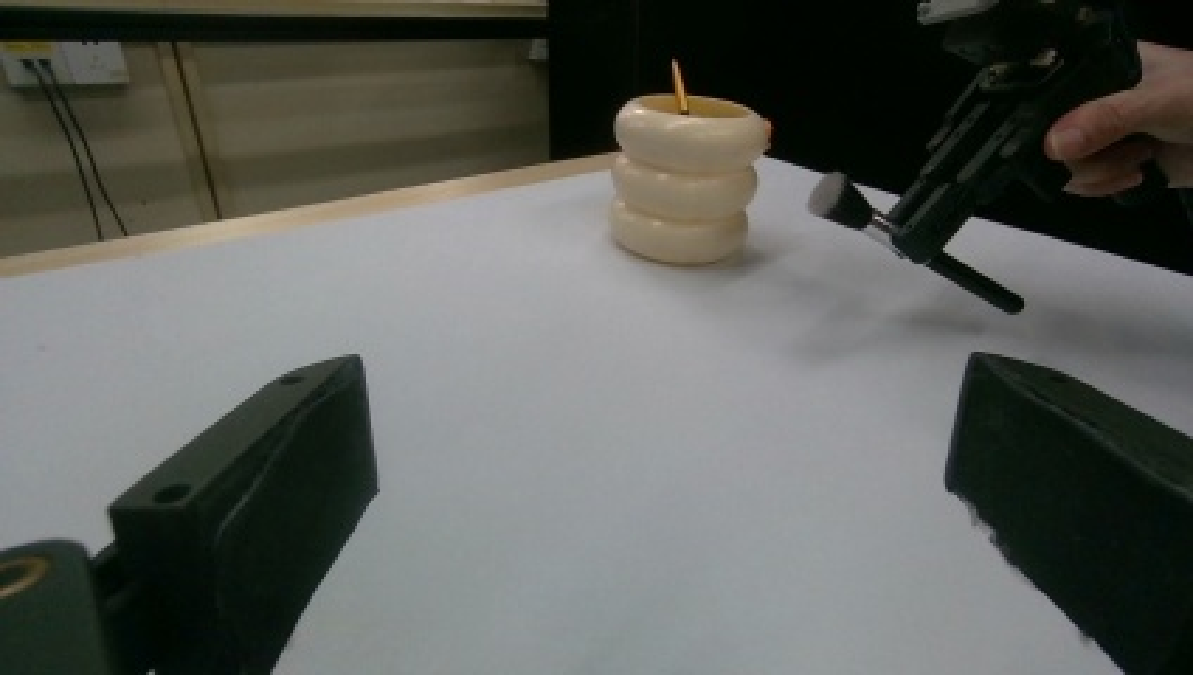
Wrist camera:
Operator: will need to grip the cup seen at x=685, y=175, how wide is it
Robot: 9.9 cm.
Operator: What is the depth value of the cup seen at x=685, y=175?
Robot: 39.2 cm.
